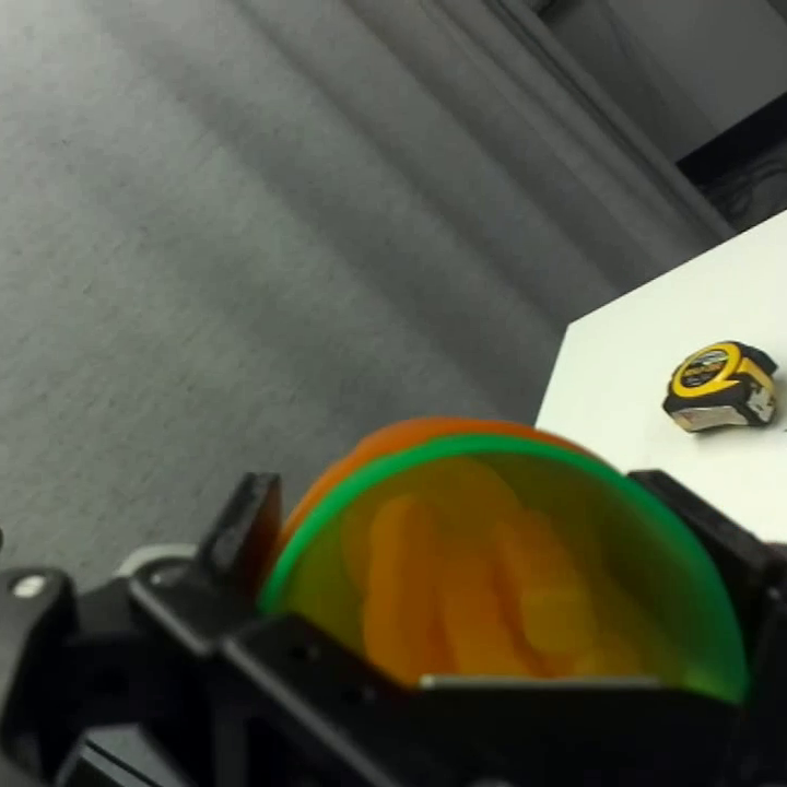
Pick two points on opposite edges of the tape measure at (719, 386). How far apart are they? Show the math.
Physical size ≈ 7.3 cm
Edge pixels: (716, 343), (723, 427)
Size in pixels = √((723 - 716)² + (427 - 343)²) = 84 px
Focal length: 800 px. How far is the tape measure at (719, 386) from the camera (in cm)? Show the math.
Distance from the camera = focal length · physical size / size in pixels = 800 · 7.3 / 84 = 69.5 cm
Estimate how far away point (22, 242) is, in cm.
118.1
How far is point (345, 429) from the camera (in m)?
1.367
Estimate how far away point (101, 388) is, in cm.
115.4
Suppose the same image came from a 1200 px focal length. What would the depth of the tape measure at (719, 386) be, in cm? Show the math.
Distance from the camera = focal length · physical size / size in pixels = 1200 · 7.3 / 84 = 104.3 cm
